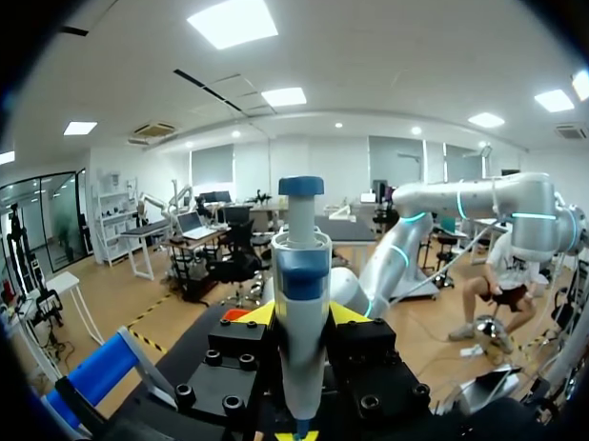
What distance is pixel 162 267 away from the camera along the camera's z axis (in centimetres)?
295.1

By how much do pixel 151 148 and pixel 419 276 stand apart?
6103 millimetres

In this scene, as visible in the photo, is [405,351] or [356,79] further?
[356,79]

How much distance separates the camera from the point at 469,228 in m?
2.868

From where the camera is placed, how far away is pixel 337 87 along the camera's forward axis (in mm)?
2343

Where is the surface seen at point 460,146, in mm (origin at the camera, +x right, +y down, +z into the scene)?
(4766, -2217, 4084)

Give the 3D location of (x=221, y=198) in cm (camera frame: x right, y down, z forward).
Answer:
(-211.3, -64.3, 559.7)

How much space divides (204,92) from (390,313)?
11.563 feet

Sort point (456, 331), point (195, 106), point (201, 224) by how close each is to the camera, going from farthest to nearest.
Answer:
point (195, 106)
point (201, 224)
point (456, 331)

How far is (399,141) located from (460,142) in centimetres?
184.4

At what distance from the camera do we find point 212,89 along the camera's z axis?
213.3 cm

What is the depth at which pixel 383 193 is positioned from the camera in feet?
15.521

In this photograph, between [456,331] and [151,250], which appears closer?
[456,331]

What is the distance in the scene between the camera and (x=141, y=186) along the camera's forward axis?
402.2 cm

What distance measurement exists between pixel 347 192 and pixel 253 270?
148.63 inches

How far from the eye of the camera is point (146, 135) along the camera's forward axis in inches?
124.45

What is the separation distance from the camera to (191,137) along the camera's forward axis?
3.915 meters
